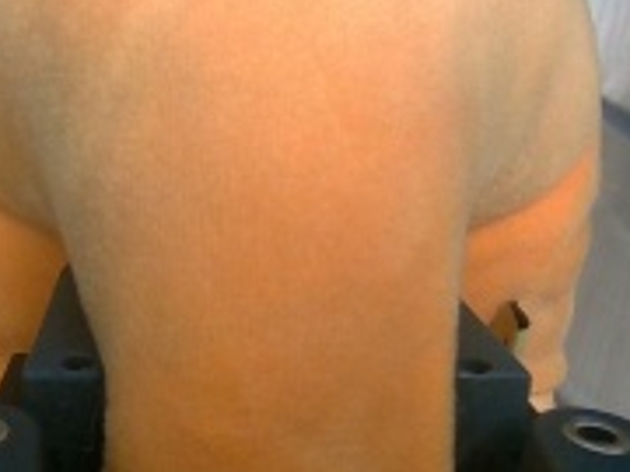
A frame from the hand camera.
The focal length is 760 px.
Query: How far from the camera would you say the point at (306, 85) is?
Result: 2.8 inches.
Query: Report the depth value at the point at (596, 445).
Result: 3.1 inches.
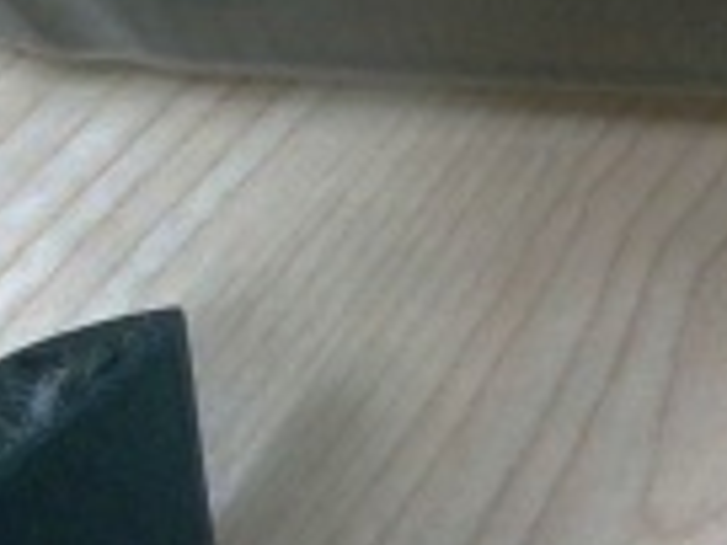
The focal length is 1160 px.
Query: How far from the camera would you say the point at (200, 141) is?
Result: 4.7 inches.
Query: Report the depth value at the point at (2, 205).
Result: 4.8 inches.
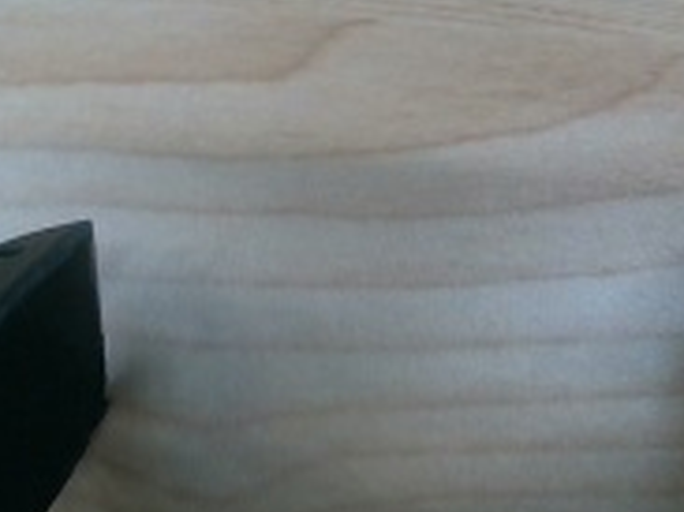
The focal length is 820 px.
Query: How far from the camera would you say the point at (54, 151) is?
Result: 4.6 inches.
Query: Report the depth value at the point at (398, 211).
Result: 4.4 inches.
